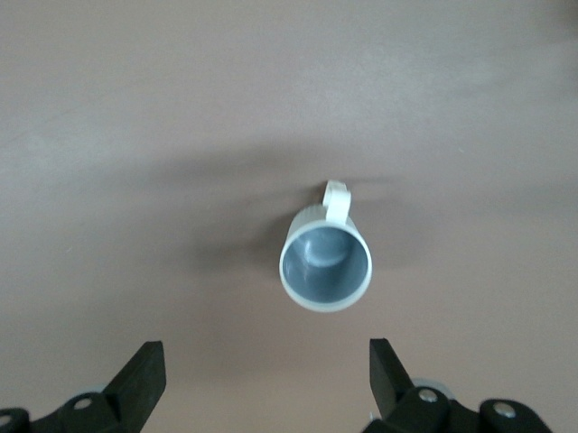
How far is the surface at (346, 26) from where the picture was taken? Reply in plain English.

The depth is 346 millimetres.

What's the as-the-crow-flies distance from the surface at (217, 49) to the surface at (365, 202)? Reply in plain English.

Approximately 226 millimetres.

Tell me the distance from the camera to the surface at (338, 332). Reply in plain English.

433 millimetres or so.

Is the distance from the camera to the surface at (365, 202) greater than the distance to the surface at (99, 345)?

no

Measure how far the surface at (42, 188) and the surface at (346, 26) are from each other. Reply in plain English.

Estimated: 385 millimetres.

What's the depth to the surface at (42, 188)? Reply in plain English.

Roughly 407 millimetres from the viewpoint.

